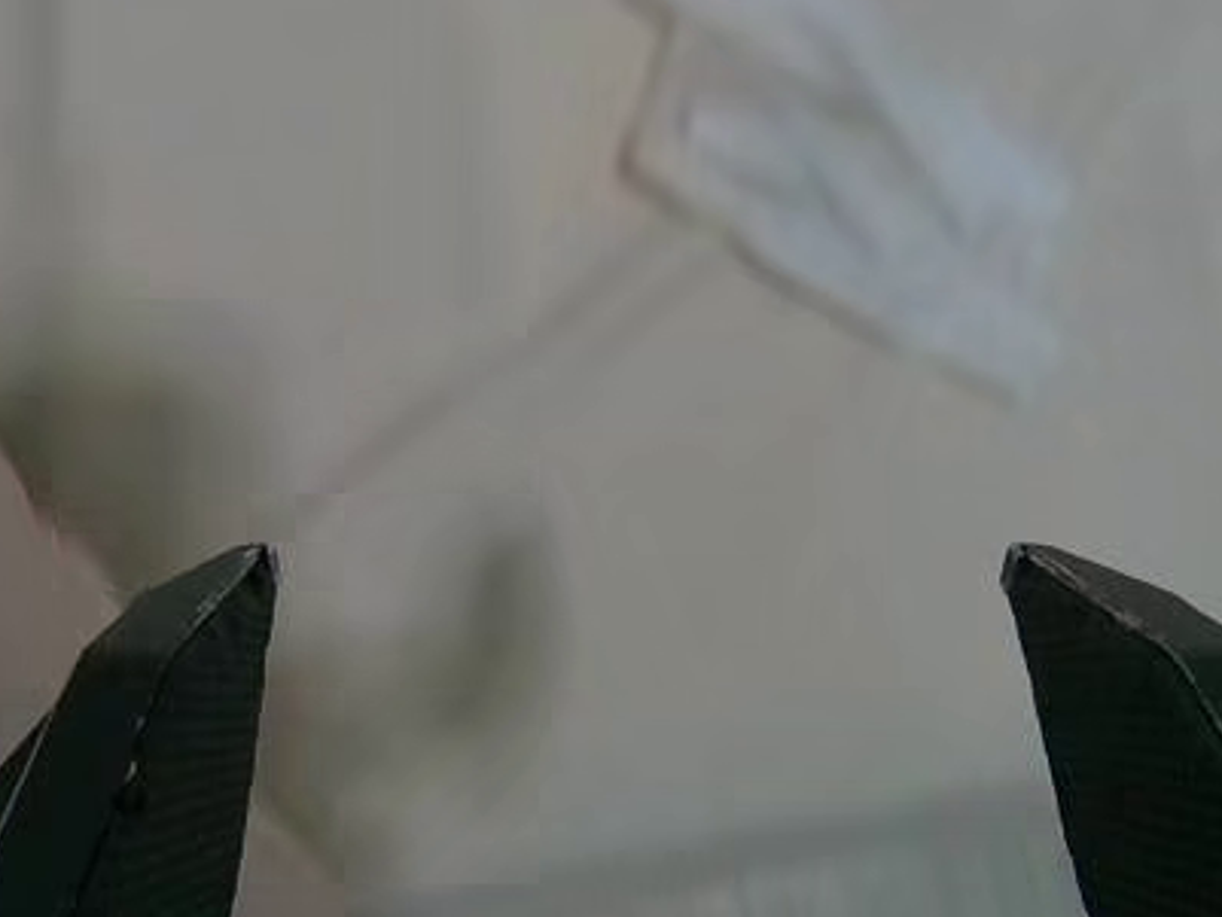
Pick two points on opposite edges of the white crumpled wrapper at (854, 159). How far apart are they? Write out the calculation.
Physical size: about 6.3 cm
Opposite edges: (763, 274), (925, 71)
Size in the image = sqrt((925 - 763)^2 + (274 - 71)^2) = 260 px
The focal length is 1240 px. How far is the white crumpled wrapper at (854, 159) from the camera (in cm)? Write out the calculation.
Distance from the camera = focal length * physical size / size in the image = 1240 * 6.3 / 260 = 30.0 cm
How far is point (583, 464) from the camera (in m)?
0.270
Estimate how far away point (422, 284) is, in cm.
27.5
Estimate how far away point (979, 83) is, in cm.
28.9
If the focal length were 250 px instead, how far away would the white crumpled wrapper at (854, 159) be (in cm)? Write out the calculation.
Distance from the camera = focal length * physical size / size in the image = 250 * 6.3 / 260 = 6.1 cm
